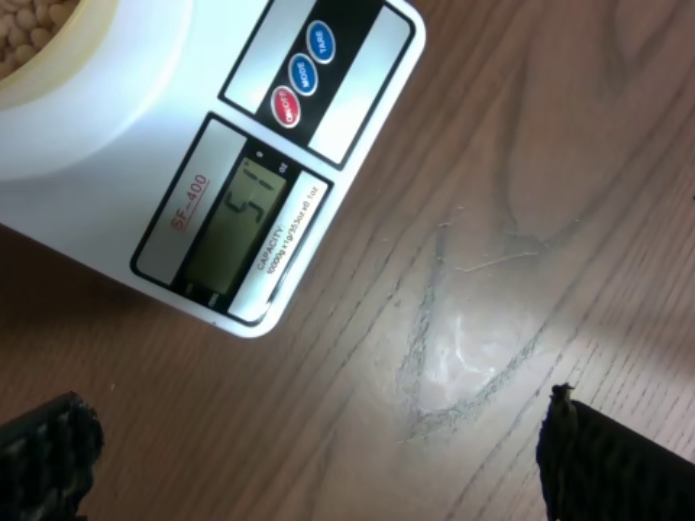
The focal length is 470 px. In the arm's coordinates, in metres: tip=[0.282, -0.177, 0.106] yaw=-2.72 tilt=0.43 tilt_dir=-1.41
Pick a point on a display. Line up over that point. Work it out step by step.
Display: pixel (254, 194)
Going straight down, the gripper lands at: (290, 326)
Gap right in the picture ≈ -0.015 m
Gap up in the picture ≈ 0.056 m
Picture right, in the arm's axes = (cos(yaw), sin(yaw)) = (cos(-2.72), sin(-2.72)) = (-0.912, -0.409)
Picture up, in the arm's axes = (-sin(yaw), cos(yaw)) = (0.409, -0.912)
Move = gap right × picture right + gap up × picture up = -0.015 × (-0.912, -0.409) + 0.056 × (0.409, -0.912) = (0.037, -0.045) m
Goal = tip + move = (0.282, -0.177) + (0.037, -0.045) = (0.319, -0.222) m
Length of the move = √(0.037² + (-0.045)²) = 0.058 m
Already lined up (within 0.02 m)? 0.058 ≥ 0.02, so no
